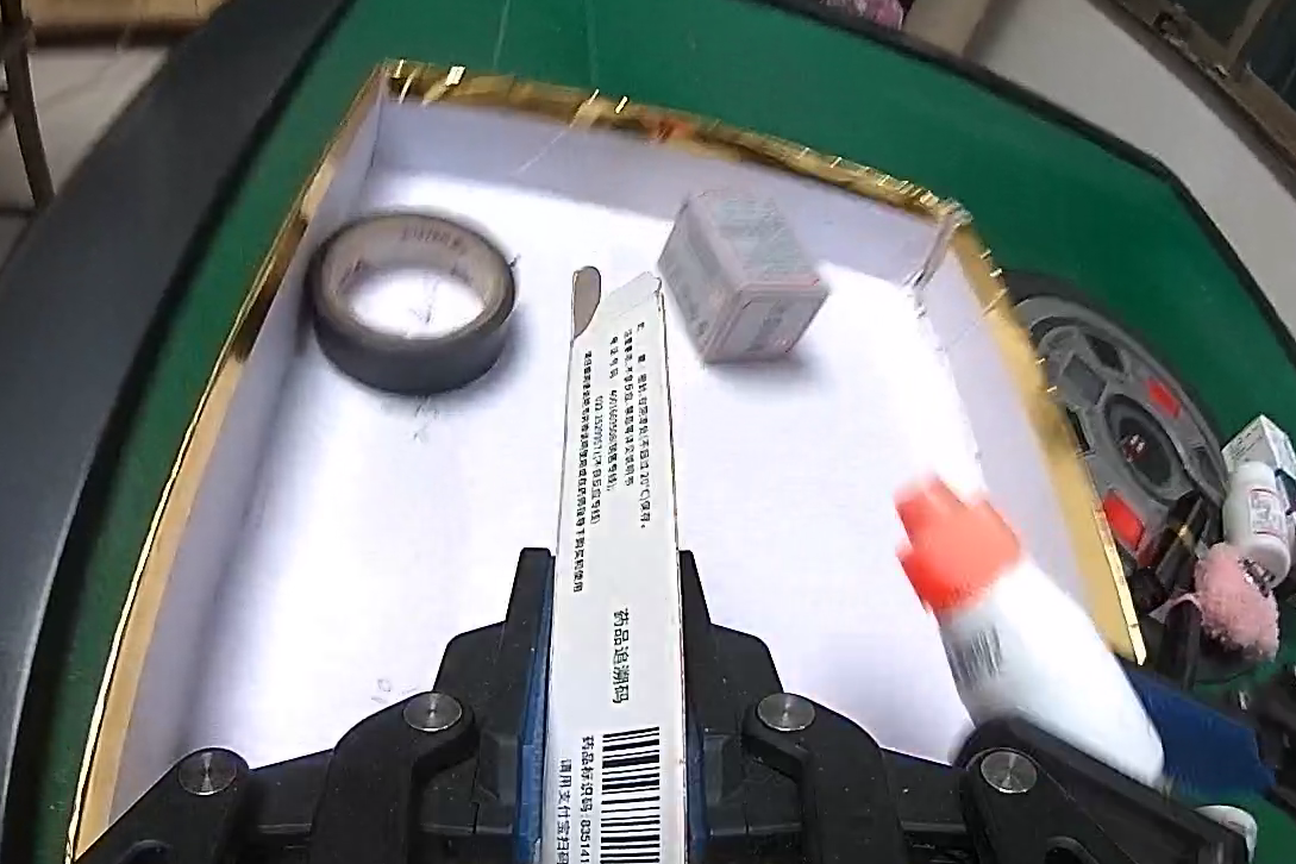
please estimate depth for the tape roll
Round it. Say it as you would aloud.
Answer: Seven inches.
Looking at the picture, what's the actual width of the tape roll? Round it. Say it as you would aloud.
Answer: Two inches.
